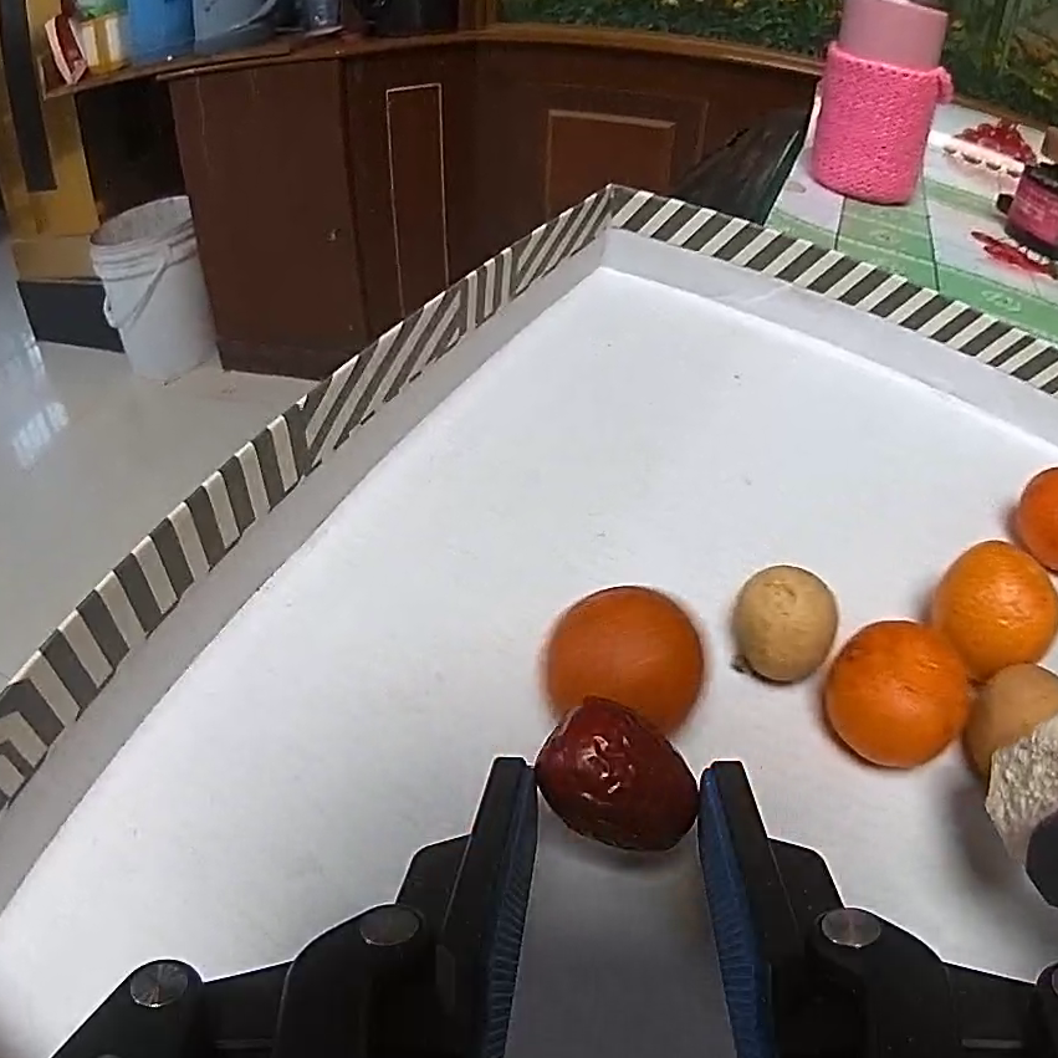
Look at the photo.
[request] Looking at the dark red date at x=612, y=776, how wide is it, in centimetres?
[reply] Approximately 2.7 centimetres.
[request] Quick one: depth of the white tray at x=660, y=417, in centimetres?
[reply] 22.6 centimetres.
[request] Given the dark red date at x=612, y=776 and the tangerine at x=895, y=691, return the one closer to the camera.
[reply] The dark red date is nearer.
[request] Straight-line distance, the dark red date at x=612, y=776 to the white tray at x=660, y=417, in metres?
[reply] Around 0.139 metres.
